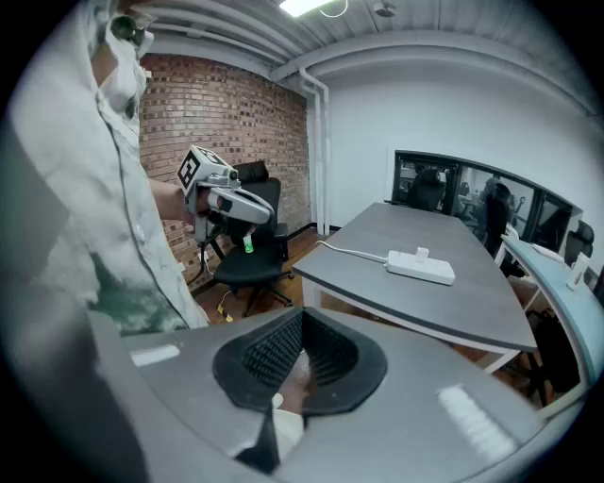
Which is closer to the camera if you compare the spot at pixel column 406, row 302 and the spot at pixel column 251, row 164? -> the spot at pixel column 406, row 302
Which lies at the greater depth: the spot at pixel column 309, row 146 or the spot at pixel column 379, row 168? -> the spot at pixel column 309, row 146
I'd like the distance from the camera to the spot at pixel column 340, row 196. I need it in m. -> roughly 2.01 meters
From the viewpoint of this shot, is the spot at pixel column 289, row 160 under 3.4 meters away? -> yes
